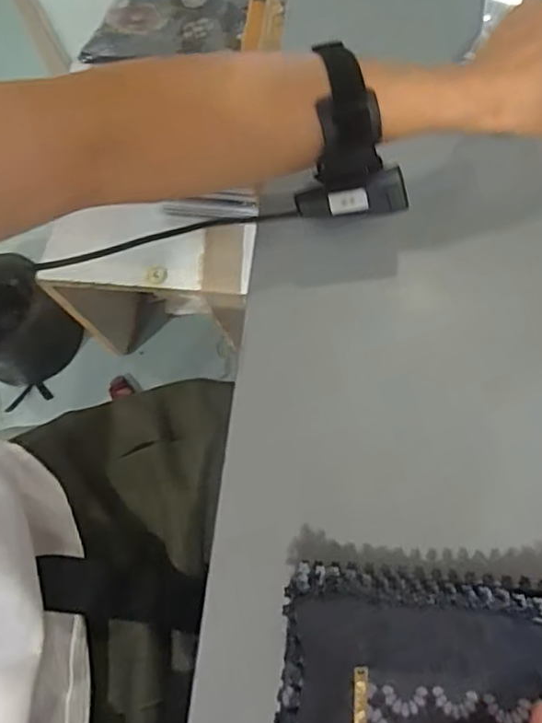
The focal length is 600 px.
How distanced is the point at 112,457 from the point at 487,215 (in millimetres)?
352

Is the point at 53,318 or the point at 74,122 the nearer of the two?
the point at 74,122

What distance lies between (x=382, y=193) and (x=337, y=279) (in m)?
0.073

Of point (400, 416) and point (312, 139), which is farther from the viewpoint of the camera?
point (400, 416)

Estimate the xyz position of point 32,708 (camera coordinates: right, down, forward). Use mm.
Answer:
(-129, 188, 403)

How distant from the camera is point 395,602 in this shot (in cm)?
33.8

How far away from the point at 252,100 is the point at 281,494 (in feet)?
0.870

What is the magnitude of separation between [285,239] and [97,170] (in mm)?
130

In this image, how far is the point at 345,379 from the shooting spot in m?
0.433

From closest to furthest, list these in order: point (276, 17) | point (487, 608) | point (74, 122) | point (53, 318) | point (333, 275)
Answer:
point (74, 122) < point (487, 608) < point (333, 275) < point (276, 17) < point (53, 318)

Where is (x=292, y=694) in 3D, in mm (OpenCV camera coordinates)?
(13, 158, 331)

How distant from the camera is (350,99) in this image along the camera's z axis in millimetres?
321

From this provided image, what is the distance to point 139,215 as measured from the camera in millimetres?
863

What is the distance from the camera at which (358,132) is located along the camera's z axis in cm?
33.0

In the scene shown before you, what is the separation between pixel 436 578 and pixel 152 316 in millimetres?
926

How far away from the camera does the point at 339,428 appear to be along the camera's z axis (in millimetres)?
438

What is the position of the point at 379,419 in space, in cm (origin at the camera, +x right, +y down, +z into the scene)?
(7.8, 3.9, 43.6)

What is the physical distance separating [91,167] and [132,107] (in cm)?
3.8

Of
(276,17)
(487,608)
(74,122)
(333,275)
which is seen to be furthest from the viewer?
(276,17)

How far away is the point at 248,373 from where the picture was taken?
1.410 feet

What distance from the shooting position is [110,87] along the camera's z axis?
30.1cm

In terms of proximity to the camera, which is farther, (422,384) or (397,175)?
(422,384)

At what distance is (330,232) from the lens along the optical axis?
1.309 ft
